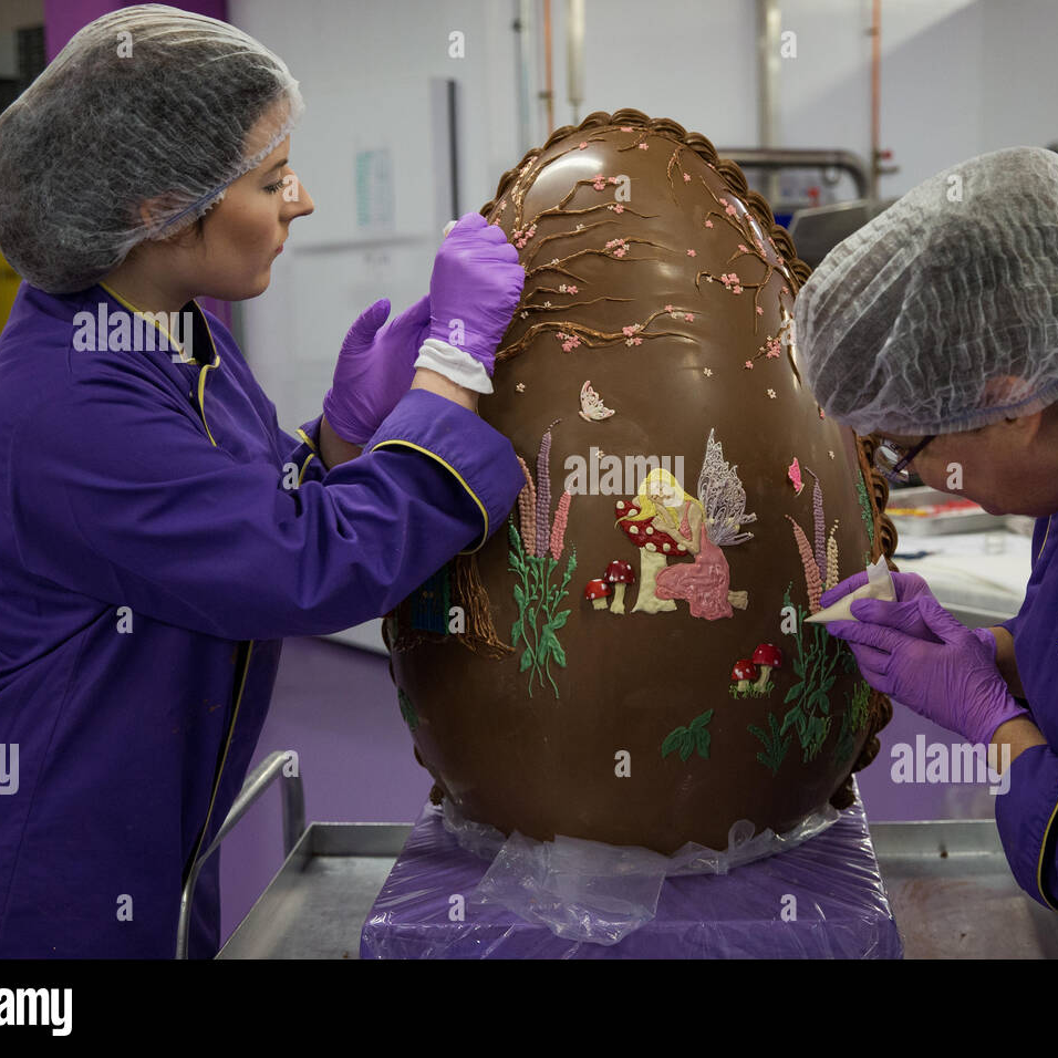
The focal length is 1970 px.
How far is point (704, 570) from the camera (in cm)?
155.2
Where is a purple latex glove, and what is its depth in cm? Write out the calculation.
Location: (930, 665)
Endpoints: (850, 611), (1012, 718)
Size in pixels = sqrt((1012 - 850)^2 + (718 - 611)^2) = 194 px
Actual size ≈ 15.4 cm
Depth = focal length * actual size / size in pixels = 1970 * 15.4 / 194 = 156.4 cm
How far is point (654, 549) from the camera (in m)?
1.548
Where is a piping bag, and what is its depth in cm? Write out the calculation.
Location: (864, 592)
Endpoints: (807, 623), (889, 576)
Size in pixels = sqrt((889 - 807)^2 + (623 - 576)^2) = 95 px
Actual size ≈ 7.5 cm
Depth = focal length * actual size / size in pixels = 1970 * 7.5 / 95 = 155.5 cm
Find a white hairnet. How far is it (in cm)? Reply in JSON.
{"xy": [970, 297], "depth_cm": 138.8}
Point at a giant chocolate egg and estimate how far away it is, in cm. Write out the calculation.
Location: (649, 525)
Endpoints: (638, 841), (661, 121)
Size in pixels = sqrt((661 - 638)^2 + (841 - 121)^2) = 720 px
Actual size ≈ 57.7 cm
Depth = focal length * actual size / size in pixels = 1970 * 57.7 / 720 = 157.9 cm
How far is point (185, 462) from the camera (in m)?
1.442
